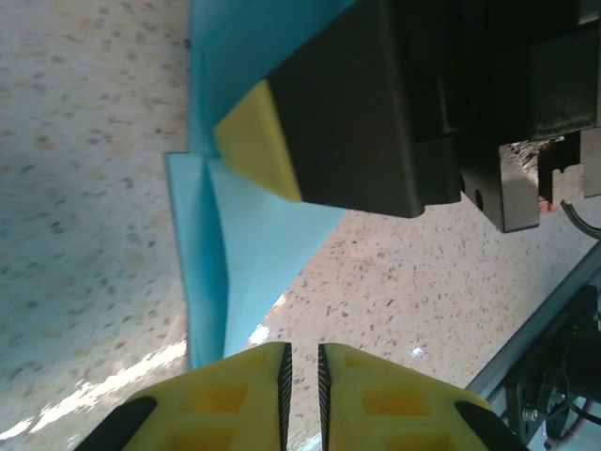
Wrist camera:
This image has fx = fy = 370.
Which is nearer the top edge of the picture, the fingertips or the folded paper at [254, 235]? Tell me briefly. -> The folded paper at [254, 235] is closer to the top edge than the fingertips.
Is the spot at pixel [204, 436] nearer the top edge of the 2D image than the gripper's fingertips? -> No.
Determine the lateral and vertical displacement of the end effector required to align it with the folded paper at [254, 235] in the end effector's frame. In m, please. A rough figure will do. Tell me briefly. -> I'd say 0.02 metres to the left and 0.00 metres up.
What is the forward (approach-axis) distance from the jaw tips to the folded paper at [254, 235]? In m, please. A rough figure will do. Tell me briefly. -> 0.06 metres from the fingertips.
